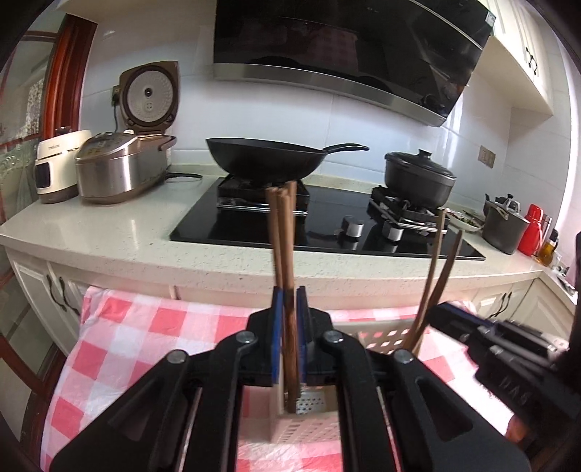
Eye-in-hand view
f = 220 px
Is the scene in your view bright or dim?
It is bright and evenly lit, so most things are easy to make out.
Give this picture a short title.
Gripper at work in a kitchen
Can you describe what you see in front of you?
I'm looking at a kitchen with a pale counter, a black gas hob holding a wok and a lidded pot, and a dark range hood above. Other appliances and pots sit to either side. Closer to me, long brown sticks stand at a perforated holder on a pink and white checked cloth, with black gripper parts in the foreground.
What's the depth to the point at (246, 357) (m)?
0.07 m
